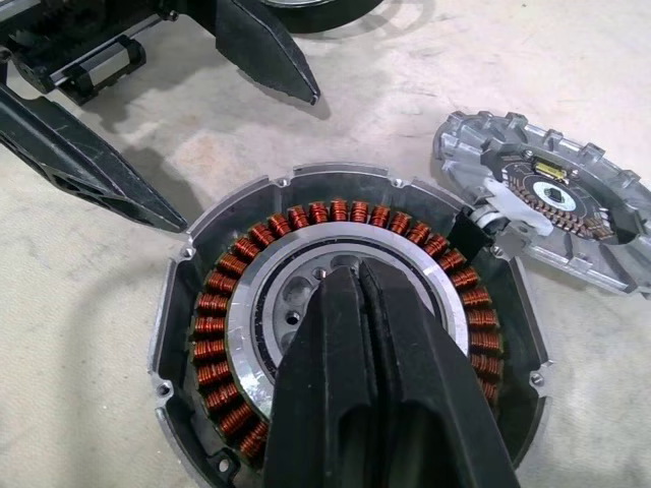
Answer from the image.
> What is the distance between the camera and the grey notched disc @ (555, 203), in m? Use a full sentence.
The distance between the lens and the grey notched disc @ (555, 203) is 0.137 m.
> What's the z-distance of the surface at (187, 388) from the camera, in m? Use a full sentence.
The image puts the surface at (187, 388) at a depth of 0.103 m.
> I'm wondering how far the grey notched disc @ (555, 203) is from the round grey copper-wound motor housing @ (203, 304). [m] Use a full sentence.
The direct distance between the round grey copper-wound motor housing @ (203, 304) and the grey notched disc @ (555, 203) works out to 0.120 m.
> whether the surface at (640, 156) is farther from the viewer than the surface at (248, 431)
yep
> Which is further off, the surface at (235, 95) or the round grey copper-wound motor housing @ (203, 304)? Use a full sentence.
Of the two, the surface at (235, 95) and the round grey copper-wound motor housing @ (203, 304), the farther is the surface at (235, 95).
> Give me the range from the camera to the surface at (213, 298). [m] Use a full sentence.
Measured from the camera, the surface at (213, 298) is 0.105 m away.
